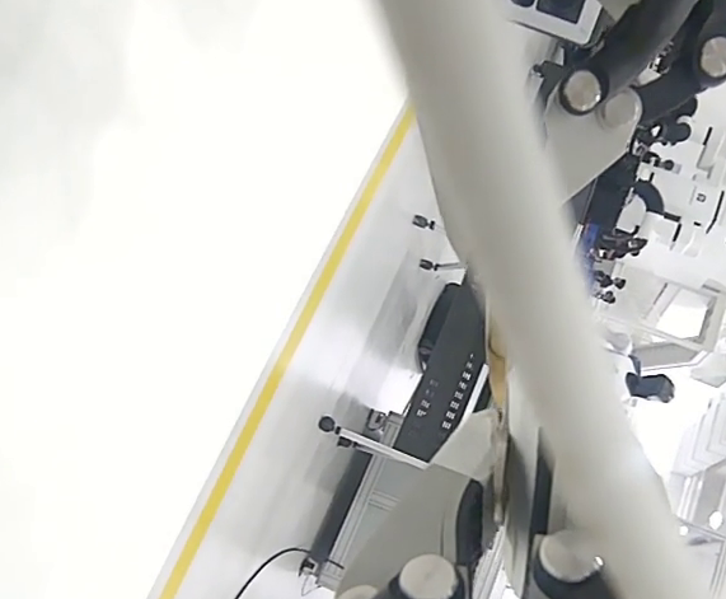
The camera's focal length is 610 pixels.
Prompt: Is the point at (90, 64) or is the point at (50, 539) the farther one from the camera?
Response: That's the point at (50, 539).

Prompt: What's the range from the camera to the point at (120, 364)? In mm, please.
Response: Depth: 363 mm.

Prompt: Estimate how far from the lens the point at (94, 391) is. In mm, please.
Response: I'd say 349 mm.

